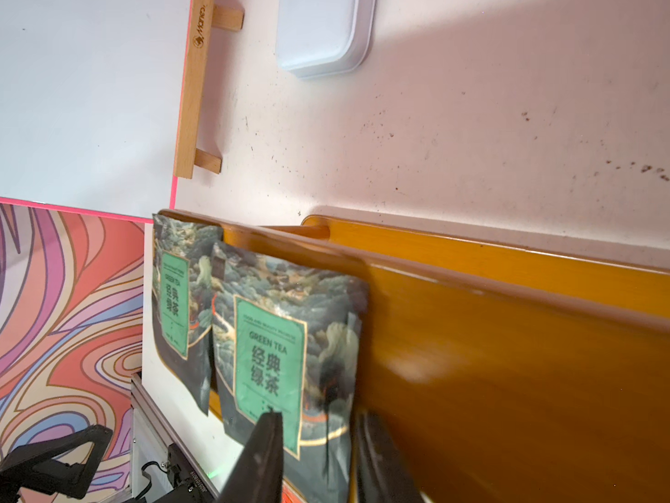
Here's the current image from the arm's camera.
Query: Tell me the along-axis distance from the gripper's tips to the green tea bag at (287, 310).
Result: 2.6 centimeters.
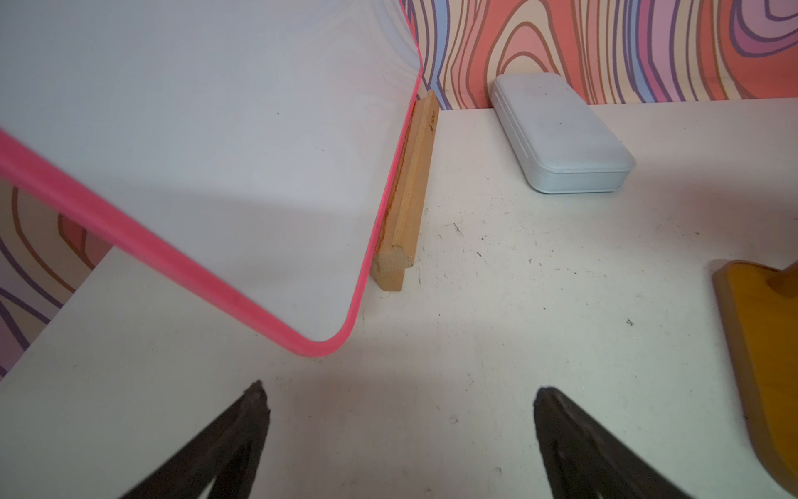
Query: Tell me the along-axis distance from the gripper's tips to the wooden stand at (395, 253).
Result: 7.8 centimeters.
